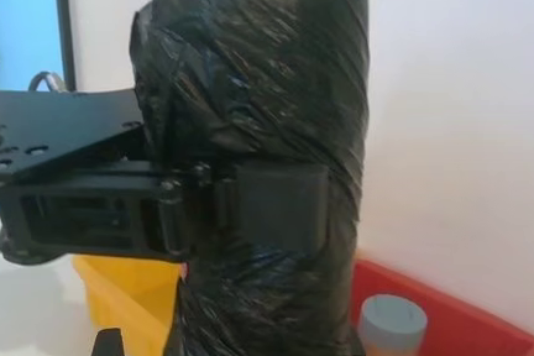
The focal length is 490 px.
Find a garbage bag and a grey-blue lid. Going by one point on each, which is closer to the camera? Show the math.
Garbage bag: pixel (249, 53), depth ~ 10.0 cm
Grey-blue lid: pixel (394, 322), depth ~ 36.6 cm
Depths: 10.0 < 36.6
Closer: garbage bag
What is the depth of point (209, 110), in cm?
10.8
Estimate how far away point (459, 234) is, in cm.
41.3
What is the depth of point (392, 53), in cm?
41.8
